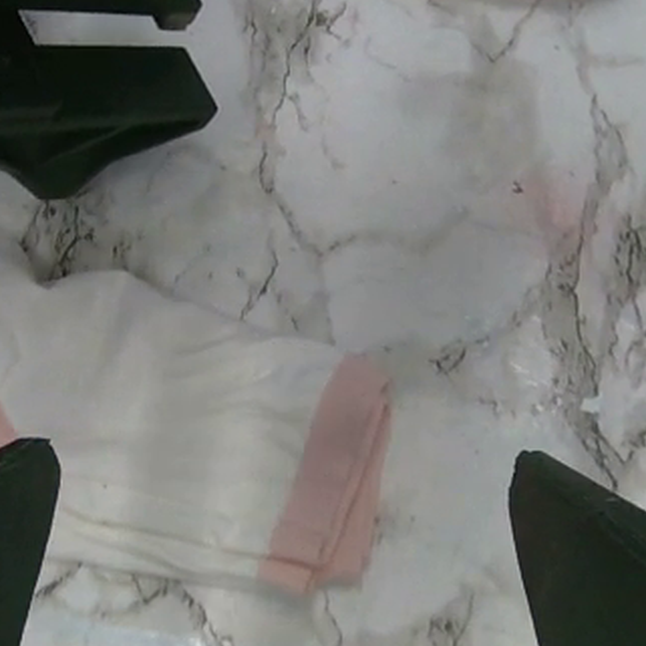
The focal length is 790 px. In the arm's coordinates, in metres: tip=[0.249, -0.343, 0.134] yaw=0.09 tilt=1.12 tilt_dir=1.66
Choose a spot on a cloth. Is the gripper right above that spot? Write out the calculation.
Cloth: pixel (220, 445)
Where the gripper would land: (292, 515)
Offset right in the picture ≈ -0.024 m
Offset up in the picture ≈ 0.022 m
Picture right, in the arm's axes = (cos(yaw), sin(yaw)) = (cos(0.09), sin(0.09)) = (0.996, 0.090)
Picture up, in the arm's axes = (-sin(yaw), cos(yaw)) = (-0.090, 0.996)
Move = offset right · picture right + offset up · picture up = -0.024 · (0.996, 0.090) + 0.022 · (-0.090, 0.996) = (-0.026, 0.020) m
Goal = tip + move = (0.249, -0.343) + (-0.026, 0.020) = (0.223, -0.323) m
Distance to move = √((-0.026)² + 0.020²) = 0.033 m
Lined up (within 0.02 m)? 0.033 ≥ 0.02, so no
